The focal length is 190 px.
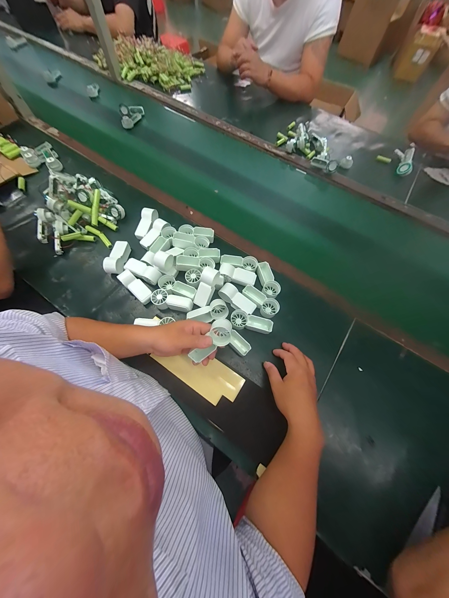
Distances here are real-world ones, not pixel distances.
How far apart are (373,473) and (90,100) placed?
60.86 inches

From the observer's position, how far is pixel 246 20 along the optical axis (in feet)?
2.894

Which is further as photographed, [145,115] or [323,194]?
[145,115]

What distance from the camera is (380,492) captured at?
13.40 inches

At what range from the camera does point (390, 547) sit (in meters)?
0.305

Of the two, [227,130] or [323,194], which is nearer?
[323,194]

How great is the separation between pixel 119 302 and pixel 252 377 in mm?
354

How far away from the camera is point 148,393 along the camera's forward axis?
31.4cm

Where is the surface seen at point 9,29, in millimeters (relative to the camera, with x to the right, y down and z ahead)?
(-1231, -1542, 1098)

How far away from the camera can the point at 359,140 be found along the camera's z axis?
78.7 centimetres

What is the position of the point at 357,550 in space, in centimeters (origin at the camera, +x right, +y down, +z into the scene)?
(21.8, 41.0, 31.3)

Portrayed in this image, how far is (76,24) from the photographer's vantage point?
3.673 feet

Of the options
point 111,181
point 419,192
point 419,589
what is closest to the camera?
point 419,589

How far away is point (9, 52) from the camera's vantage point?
969 millimetres

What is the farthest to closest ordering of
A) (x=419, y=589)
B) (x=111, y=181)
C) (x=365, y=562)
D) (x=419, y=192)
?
(x=419, y=192)
(x=111, y=181)
(x=365, y=562)
(x=419, y=589)

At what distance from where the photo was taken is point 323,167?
68.2cm

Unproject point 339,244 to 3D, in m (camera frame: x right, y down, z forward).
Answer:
(0.355, -0.169, 0.590)

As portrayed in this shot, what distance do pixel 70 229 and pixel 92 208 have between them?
8.5cm

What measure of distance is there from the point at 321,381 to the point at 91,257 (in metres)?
0.646

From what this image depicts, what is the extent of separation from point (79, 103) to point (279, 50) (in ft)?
3.353

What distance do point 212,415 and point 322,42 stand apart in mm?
1441

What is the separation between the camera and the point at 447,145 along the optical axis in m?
0.768
